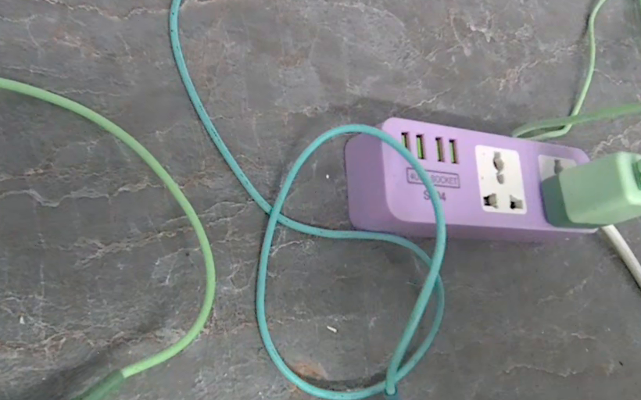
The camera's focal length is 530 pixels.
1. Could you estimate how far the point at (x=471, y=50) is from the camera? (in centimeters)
35.4 centimeters
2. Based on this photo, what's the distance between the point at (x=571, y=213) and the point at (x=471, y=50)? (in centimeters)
12.0 centimeters
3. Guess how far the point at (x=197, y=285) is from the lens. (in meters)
0.223 meters
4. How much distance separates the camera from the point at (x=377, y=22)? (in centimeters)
31.5 centimeters
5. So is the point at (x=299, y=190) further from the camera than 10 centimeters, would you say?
yes
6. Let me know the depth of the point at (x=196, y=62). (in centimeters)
24.6 centimeters
